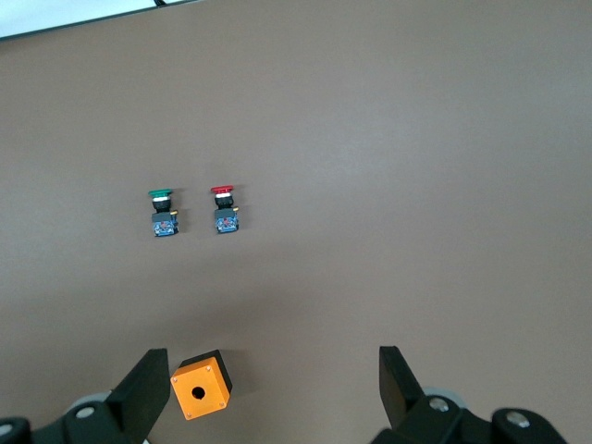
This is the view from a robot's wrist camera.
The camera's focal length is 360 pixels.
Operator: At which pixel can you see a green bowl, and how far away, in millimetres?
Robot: There isn't a green bowl in this view.
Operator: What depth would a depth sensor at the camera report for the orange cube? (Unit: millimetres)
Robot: 583 millimetres
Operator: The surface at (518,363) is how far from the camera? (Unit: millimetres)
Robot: 649 millimetres
